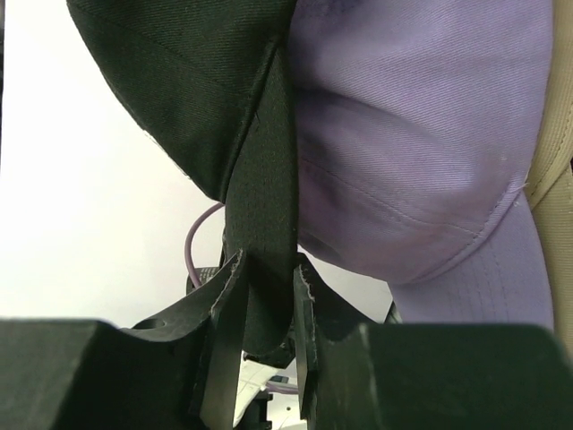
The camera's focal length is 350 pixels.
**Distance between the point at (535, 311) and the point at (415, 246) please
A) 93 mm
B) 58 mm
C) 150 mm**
B) 58 mm

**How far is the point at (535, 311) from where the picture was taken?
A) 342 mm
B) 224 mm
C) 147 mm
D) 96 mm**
C) 147 mm

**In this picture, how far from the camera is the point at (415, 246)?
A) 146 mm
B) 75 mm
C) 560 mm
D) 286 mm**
A) 146 mm

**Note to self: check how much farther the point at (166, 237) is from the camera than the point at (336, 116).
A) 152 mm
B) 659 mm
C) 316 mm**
B) 659 mm

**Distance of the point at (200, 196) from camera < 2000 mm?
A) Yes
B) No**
A) Yes

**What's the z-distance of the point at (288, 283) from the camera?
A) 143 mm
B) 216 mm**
A) 143 mm

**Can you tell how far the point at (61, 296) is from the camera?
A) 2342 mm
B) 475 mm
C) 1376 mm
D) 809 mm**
D) 809 mm

